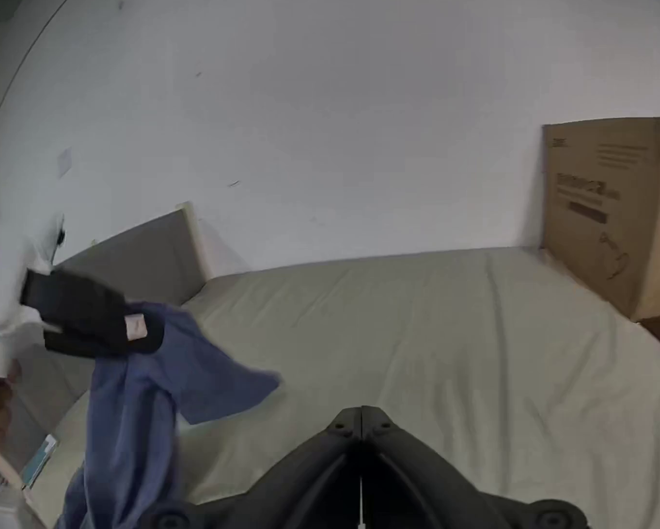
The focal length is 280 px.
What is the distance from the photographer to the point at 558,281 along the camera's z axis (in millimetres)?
621

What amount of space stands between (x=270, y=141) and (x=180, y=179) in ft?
1.600

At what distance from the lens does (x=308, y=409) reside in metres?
0.419

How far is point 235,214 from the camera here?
3.804ft

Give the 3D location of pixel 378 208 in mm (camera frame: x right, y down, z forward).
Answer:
(180, -214, 1031)

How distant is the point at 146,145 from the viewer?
1.126 meters

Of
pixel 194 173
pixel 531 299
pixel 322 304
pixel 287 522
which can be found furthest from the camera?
pixel 194 173

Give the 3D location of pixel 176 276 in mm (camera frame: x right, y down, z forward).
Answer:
(-639, 34, 1043)

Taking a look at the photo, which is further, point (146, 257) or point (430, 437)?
point (146, 257)

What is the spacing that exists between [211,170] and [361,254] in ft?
2.470

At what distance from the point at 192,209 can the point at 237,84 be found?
1.923 feet

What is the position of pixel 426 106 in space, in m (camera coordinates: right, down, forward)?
(0.328, -0.578, 0.856)

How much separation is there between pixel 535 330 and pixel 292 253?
93.8 cm

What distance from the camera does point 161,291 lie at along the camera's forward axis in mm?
947

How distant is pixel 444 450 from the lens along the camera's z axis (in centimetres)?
28.9

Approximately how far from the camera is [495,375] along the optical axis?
389 millimetres

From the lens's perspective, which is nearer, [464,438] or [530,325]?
[464,438]

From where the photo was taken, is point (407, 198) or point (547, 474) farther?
point (407, 198)

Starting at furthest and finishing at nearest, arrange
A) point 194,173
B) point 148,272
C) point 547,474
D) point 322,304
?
point 194,173
point 148,272
point 322,304
point 547,474

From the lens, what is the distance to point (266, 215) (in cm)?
113.2

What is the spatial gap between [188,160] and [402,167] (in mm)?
927

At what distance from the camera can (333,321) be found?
675 mm

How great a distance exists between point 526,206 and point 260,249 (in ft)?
3.693
